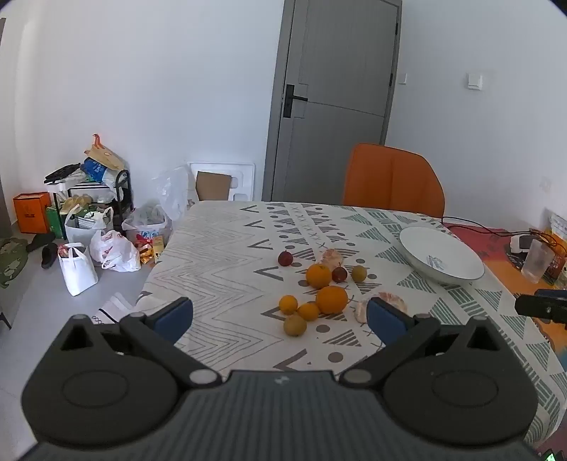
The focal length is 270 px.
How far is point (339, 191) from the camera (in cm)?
196.0
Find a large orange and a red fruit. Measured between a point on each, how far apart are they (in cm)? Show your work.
Large orange: at (331, 300), depth ≈ 33.3 cm
Red fruit: at (286, 258), depth ≈ 43.1 cm
Gap in the image plane ≈ 7.4 cm
Depth gap = 43.1 - 33.3 = 9.8 cm
Straight-line distance = sqrt(gap in the image plane^2 + depth gap^2) = sqrt(7.4^2 + 9.8^2) = 12.3 cm
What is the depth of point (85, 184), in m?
1.466
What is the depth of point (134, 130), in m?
1.524
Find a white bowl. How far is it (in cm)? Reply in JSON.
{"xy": [436, 253], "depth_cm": 51.8}
